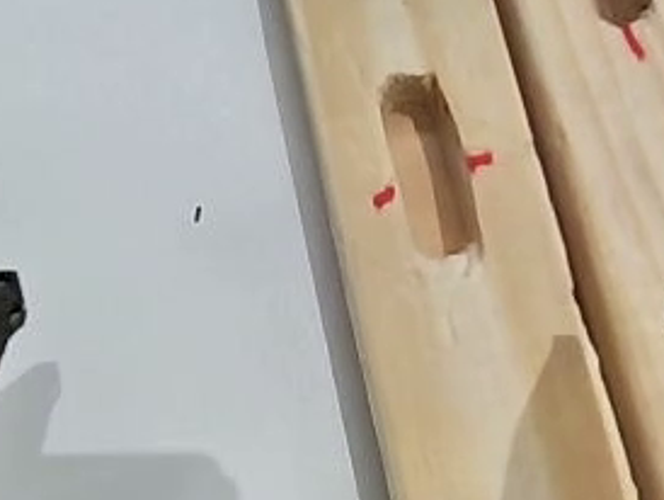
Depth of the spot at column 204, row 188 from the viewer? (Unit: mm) 146 mm.
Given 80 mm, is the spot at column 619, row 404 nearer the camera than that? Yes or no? No.
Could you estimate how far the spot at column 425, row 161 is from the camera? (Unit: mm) 133 mm.
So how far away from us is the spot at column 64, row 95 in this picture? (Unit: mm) 154 mm.
